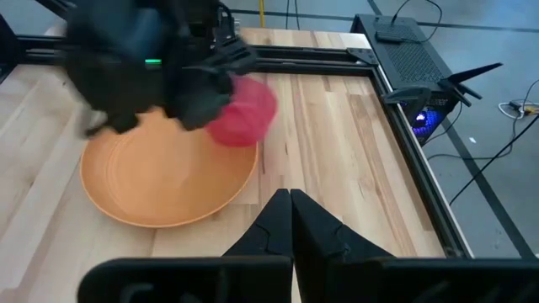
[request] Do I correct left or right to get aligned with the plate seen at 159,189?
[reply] left
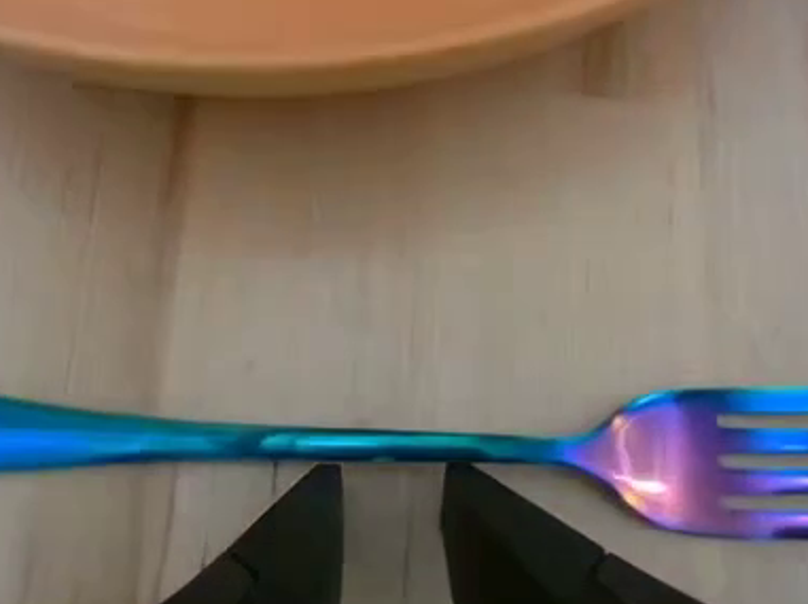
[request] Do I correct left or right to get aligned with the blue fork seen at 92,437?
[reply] left
